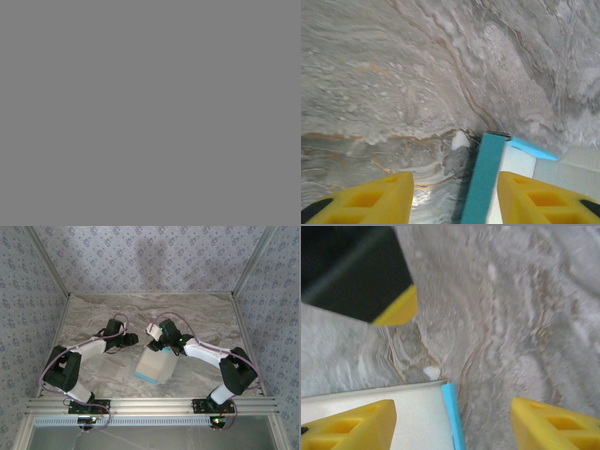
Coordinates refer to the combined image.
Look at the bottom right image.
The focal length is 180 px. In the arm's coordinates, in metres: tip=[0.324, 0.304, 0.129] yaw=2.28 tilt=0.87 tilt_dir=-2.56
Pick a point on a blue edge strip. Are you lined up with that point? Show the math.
Blue edge strip: pixel (453, 422)
Spot straight below the gripper: (437, 413)
Error right in the picture ≈ 0.016 m
Error up in the picture ≈ -0.009 m
Picture right, in the arm's axes = (cos(yaw), sin(yaw)) = (cos(2.28), sin(2.28)) = (-0.651, 0.759)
Picture up, in the arm's axes = (-sin(yaw), cos(yaw)) = (-0.759, -0.651)
Move = error right × picture right + error up × picture up = 0.016 × (-0.651, 0.759) + (-0.009) × (-0.759, -0.651) = (-0.004, 0.018) m
Goal = tip + move = (0.324, 0.304) + (-0.004, 0.018) = (0.320, 0.322) m
Length of the move = √((-0.004)² + 0.018²) = 0.018 m
Lined up (within 0.02 m)? 0.018 < 0.02, so yes
